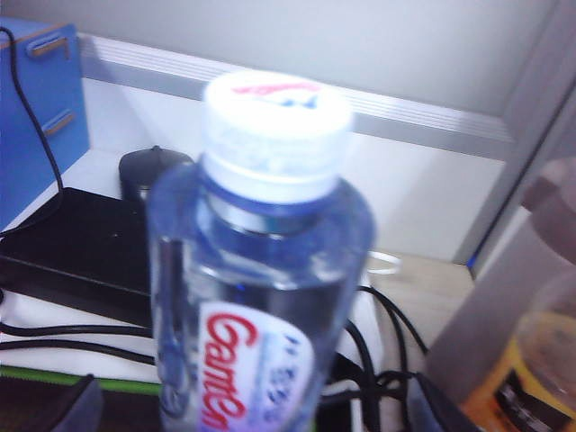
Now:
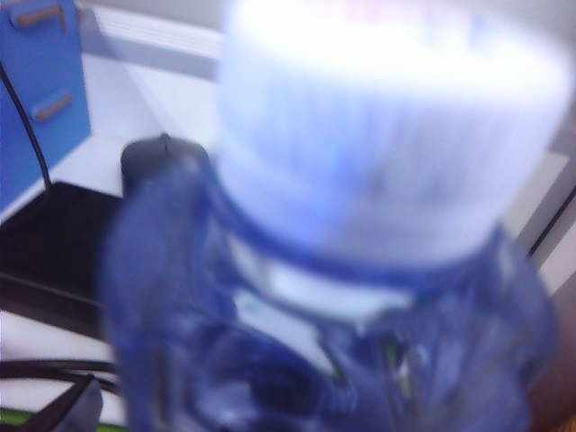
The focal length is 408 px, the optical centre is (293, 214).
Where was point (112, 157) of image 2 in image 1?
[111, 167]
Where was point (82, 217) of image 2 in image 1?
[90, 215]
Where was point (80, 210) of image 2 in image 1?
[88, 210]
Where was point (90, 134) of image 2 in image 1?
[90, 147]
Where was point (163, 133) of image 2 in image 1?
[155, 145]
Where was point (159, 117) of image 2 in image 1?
[152, 131]
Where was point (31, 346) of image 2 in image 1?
[52, 320]
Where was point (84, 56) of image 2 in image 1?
[84, 80]
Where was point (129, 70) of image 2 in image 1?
[123, 91]
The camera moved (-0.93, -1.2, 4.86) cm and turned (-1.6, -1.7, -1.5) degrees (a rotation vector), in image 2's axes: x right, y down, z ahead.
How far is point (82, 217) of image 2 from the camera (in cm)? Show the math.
In image 1: (90, 215)
Lens distortion: small
With the camera's turn undone = (90, 215) rotated by (1.6, 1.7, 1.5) degrees = (105, 199)
Shift in x = 105 - 82 = 23 px
Pixels from centre = 105 - 293 = -188 px
Depth = (focal length · move right - pixels from centre · move ahead) / shift = (408 · (-0.93) - (-188) · 4.86) / 23 = (-379.44 - (-913.68)) / 23 = 534.24 / 23 = 23.2 cm
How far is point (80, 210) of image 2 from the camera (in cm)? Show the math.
In image 1: (88, 210)
Lens distortion: small
With the camera's turn undone = (88, 210) rotated by (1.6, 1.7, 1.5) degrees = (103, 194)
Shift in x = 103 - 80 = 23 px
Pixels from centre = 103 - 293 = -190 px
Depth = (focal length · move right - pixels from centre · move ahead) / shift = (408 · (-0.93) - (-190) · 4.86) / 23 = (-379.44 - (-923.4)) / 23 = 543.96 / 23 = 23.7 cm
